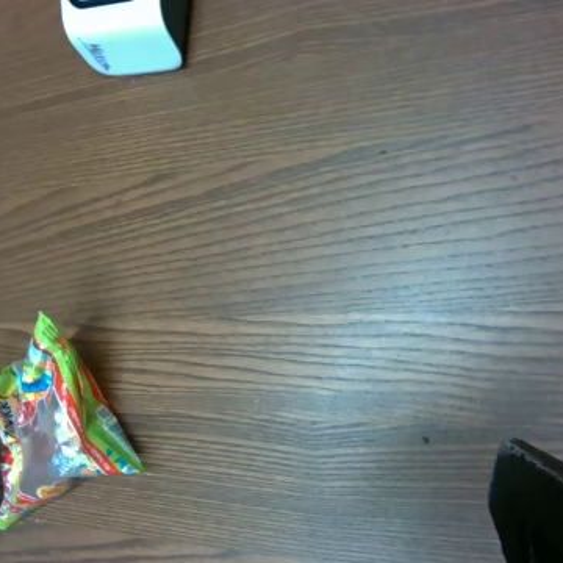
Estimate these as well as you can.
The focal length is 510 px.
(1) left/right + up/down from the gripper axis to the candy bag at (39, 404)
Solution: left 15.1 cm and down 16.8 cm
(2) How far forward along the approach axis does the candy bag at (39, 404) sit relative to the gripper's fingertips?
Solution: 22.8 cm
